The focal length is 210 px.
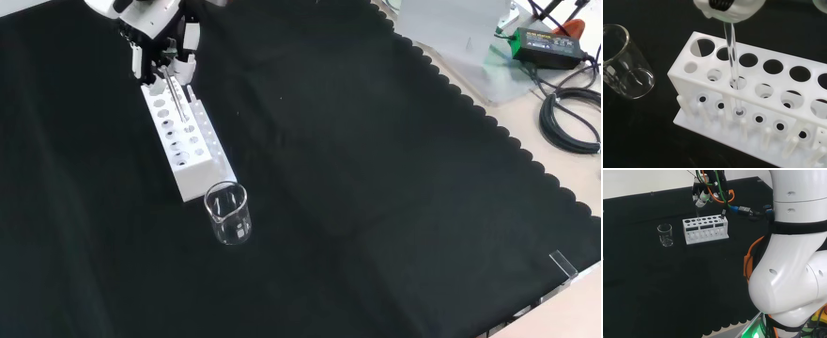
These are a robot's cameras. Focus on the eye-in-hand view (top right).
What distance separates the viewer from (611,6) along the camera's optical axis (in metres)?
0.474

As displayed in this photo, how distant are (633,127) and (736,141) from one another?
6.02 inches

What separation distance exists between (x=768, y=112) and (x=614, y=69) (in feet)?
0.698

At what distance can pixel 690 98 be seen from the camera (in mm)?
324

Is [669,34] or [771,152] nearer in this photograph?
[771,152]

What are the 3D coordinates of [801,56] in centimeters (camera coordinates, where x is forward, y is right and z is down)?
(34.9, 13.9, -4.5)

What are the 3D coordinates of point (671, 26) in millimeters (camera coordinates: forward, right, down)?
(420, -86, -113)

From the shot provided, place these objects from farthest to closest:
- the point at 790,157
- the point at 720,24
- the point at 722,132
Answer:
1. the point at 720,24
2. the point at 722,132
3. the point at 790,157

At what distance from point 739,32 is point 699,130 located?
7.65 inches

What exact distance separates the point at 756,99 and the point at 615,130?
22.2 centimetres

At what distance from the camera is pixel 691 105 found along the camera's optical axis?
1.035ft

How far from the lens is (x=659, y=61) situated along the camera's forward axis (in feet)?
1.241

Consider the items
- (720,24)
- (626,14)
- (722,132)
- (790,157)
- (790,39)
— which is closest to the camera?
(790,157)

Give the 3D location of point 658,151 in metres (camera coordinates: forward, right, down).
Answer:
(0.297, -0.079, 0.092)

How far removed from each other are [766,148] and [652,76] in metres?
0.207

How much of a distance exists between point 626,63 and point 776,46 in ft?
0.781

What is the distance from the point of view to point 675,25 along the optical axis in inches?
16.52

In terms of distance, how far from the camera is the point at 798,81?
32.6 cm

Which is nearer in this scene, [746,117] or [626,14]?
[746,117]

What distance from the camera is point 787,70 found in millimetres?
233

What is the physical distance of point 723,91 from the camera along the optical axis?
0.229m

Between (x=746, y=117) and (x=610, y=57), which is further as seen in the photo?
(x=610, y=57)

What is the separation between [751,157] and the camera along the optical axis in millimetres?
279
